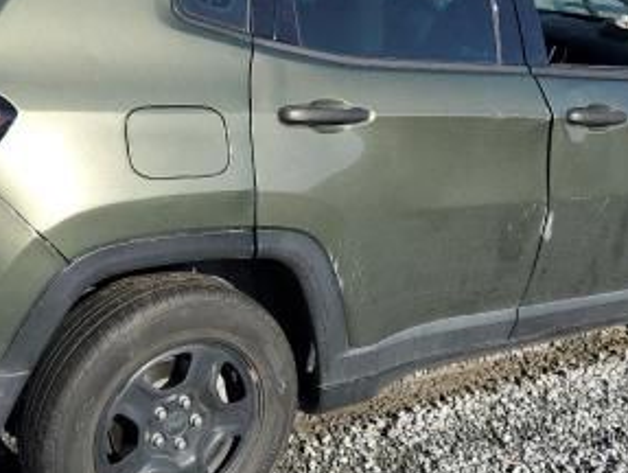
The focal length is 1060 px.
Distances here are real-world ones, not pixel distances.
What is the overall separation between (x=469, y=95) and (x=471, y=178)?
0.81ft

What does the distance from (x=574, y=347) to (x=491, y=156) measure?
163 cm

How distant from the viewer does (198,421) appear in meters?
2.90

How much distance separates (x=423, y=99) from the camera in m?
3.03

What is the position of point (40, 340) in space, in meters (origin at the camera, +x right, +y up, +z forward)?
(-0.67, -0.25, 2.58)

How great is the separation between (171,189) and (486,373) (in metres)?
2.03

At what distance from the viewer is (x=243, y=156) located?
2.69m

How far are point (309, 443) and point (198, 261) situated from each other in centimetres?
105

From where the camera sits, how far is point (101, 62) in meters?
2.52

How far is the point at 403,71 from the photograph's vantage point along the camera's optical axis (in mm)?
3036

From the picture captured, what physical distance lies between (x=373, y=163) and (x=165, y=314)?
0.71 m

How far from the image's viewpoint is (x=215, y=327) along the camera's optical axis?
9.18ft

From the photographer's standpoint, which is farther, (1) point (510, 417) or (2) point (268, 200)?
(1) point (510, 417)

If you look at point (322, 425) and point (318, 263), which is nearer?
point (318, 263)

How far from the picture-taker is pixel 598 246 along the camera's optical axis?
11.7 feet

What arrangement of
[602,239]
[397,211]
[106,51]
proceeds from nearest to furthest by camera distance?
[106,51] < [397,211] < [602,239]

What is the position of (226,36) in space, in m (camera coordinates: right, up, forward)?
(-0.23, 0.52, 2.72)

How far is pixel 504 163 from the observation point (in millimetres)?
3220

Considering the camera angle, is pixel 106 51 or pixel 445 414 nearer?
pixel 106 51

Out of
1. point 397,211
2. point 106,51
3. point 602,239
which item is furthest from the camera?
point 602,239

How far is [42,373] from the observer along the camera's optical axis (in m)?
2.66

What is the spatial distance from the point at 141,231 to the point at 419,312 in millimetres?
998

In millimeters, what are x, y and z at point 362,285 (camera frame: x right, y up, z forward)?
(135, -138, 3031)
